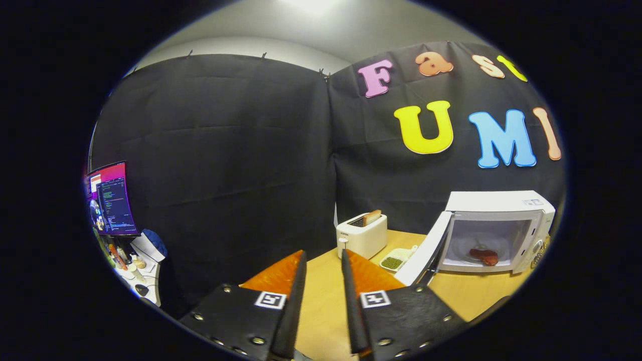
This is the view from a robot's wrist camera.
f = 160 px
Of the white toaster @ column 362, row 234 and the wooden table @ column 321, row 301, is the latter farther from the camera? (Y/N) N.
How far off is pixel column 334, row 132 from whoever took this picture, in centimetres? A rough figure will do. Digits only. 106
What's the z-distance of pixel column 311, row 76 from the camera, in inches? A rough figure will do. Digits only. 37
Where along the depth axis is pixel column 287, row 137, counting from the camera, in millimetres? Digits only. 860
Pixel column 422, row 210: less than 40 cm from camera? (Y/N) N.
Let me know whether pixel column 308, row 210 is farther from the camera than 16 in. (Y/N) Y.
